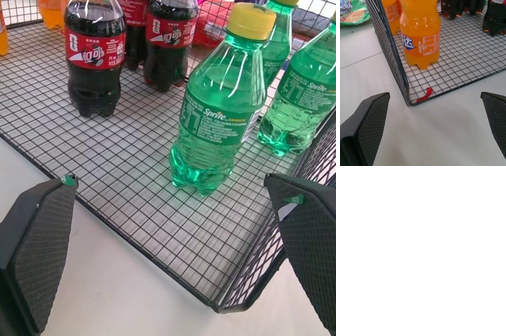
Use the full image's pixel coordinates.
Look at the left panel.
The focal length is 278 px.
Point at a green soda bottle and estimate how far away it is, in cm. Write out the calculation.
Location: (224, 98)
Endpoints: (187, 86), (259, 110)
Span in pixels = √((259 − 187)² + (110 − 86)²) = 76 px
Actual span ≈ 5.8 cm
Distance = focal length × actual span ÷ span in pixels = 278 × 5.8 ÷ 76 = 21.2 cm
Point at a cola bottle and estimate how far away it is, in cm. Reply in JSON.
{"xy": [93, 52], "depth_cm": 27.3}
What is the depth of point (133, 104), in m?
0.369
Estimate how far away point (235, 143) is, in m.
0.228
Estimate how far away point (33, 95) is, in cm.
34.7
